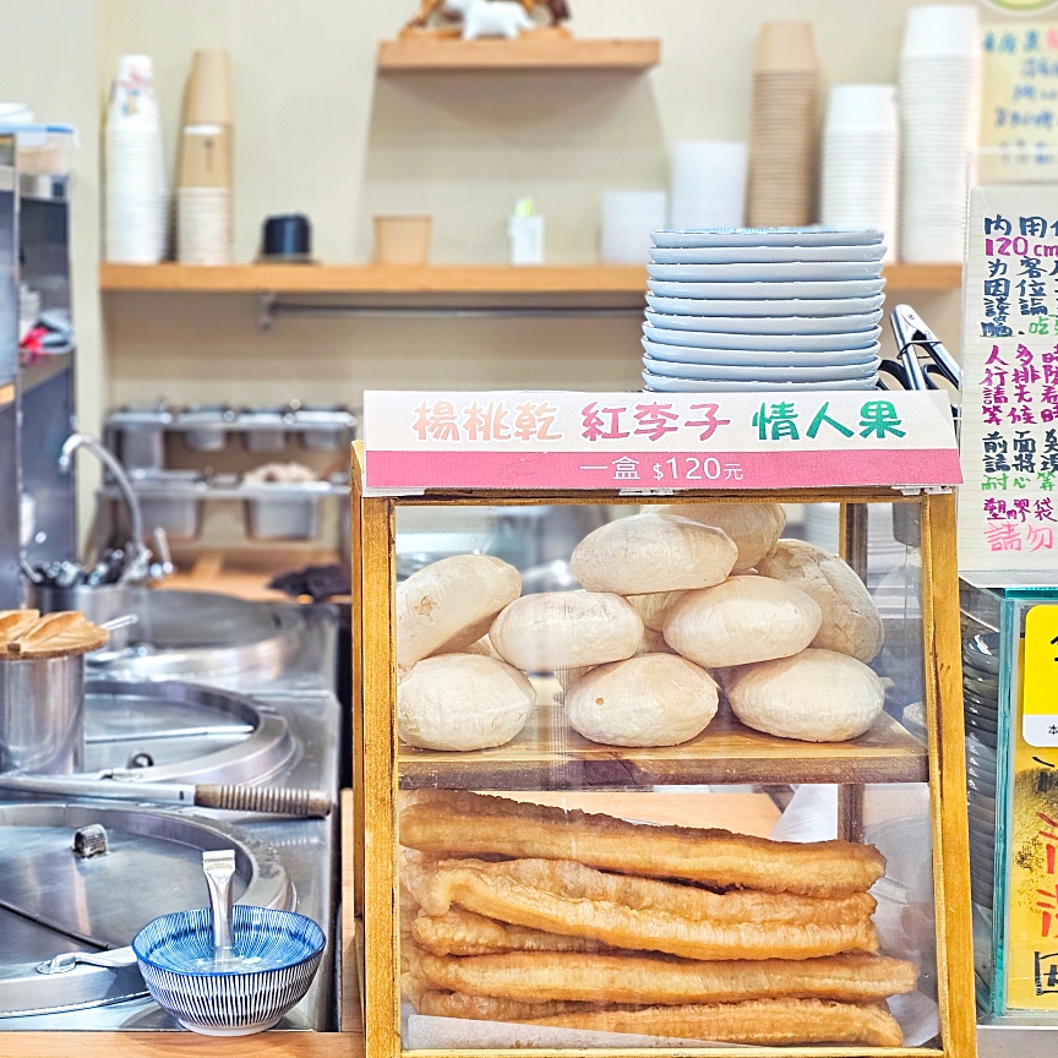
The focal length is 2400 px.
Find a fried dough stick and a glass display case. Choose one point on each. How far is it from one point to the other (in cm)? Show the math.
Fried dough stick: pixel (666, 979), depth ≈ 152.0 cm
Glass display case: pixel (661, 789), depth ≈ 153.4 cm
Gap in the image plane ≈ 11.9 cm
Depth gap = 153.4 − 152.0 = 1.4 cm
Straight-line distance = √(gap in the image plane² + depth gap²) = √(11.9² + 1.4²) = 12.0 cm
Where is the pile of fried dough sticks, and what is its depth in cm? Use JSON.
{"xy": [641, 928], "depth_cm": 152.1}
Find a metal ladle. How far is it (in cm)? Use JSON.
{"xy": [121, 787], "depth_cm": 207.6}
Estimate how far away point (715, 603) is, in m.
1.534
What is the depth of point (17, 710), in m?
2.112
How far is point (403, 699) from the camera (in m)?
1.511
